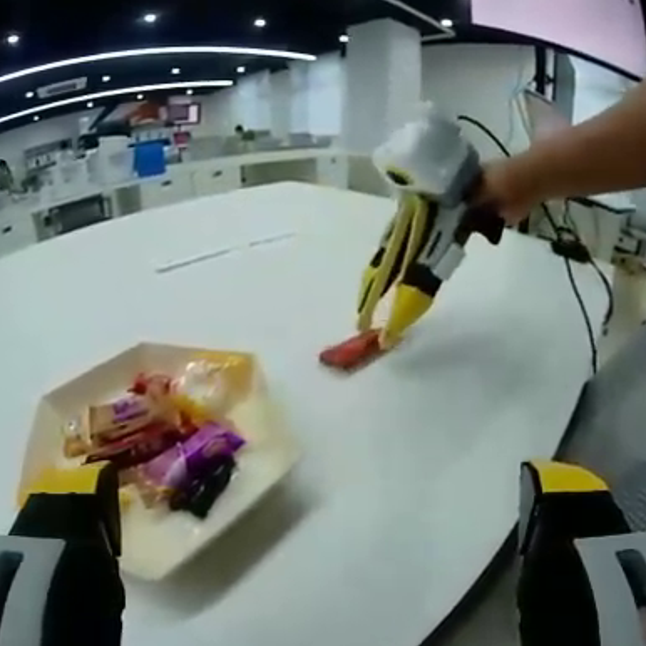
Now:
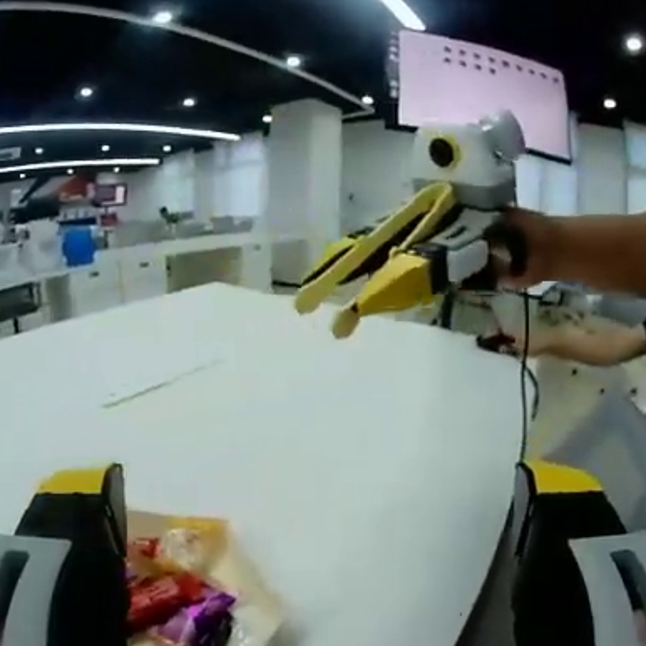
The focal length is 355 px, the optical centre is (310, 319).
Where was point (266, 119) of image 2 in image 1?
[343, 39]
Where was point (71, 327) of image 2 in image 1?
[135, 218]
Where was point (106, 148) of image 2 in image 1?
[176, 71]
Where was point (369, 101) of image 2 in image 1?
[447, 23]
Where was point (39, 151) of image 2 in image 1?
[106, 79]
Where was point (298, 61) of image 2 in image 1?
out of view
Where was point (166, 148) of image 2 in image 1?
[240, 69]
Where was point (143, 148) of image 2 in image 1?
[215, 70]
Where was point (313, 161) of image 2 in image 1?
[392, 80]
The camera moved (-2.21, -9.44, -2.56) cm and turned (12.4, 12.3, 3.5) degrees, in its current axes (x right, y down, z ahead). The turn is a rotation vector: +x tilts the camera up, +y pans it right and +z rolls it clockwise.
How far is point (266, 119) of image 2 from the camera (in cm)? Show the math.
Match in image 1: (343, 39)
Lens distortion: too large to triangulate
Depth ≈ 511.5 cm
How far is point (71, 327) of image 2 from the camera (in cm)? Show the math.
Match in image 1: (135, 218)
Lens distortion: too large to triangulate
Depth ≈ 89.0 cm
